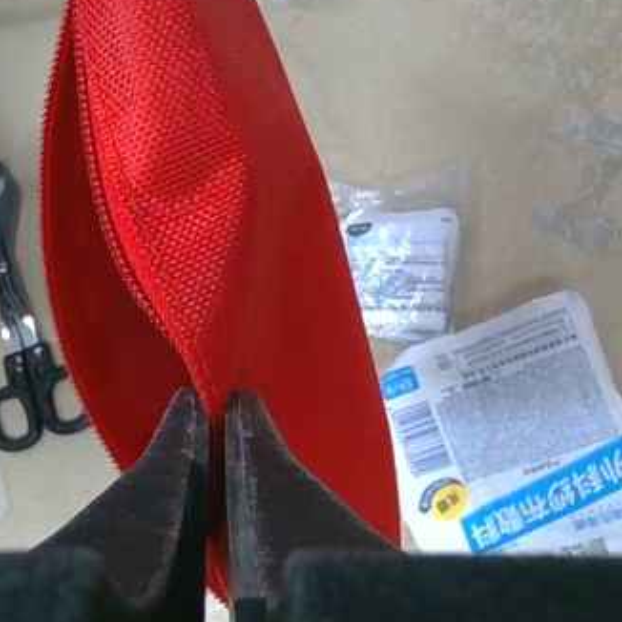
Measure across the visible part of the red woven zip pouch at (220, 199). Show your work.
True span ~ 6.0 cm
Edge pixels: (45, 244), (322, 173)
Span in the image = sqrt((322 - 45)**2 + (244 - 173)**2) = 286 px
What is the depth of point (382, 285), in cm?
34.9
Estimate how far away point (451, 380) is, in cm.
33.3
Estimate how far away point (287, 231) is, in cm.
15.5
